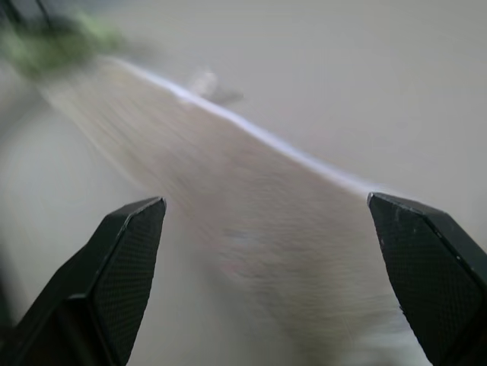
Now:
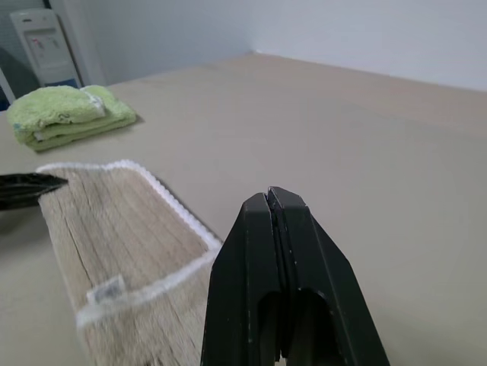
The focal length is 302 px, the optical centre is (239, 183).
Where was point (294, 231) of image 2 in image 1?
on the gripper
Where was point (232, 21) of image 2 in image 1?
out of view
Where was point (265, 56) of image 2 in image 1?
out of view
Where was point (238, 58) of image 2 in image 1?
out of view
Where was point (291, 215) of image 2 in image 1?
on the gripper
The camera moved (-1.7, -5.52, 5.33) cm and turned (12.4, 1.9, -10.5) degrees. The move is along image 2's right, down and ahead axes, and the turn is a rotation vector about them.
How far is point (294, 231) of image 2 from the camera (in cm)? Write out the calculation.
In image 1: it moves with the camera, so can't triangulate
Depth by eye ≈ 6.9 cm
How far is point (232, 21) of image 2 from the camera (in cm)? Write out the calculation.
In image 1: out of view, so can't triangulate
Depth by eye ≈ 87.8 cm
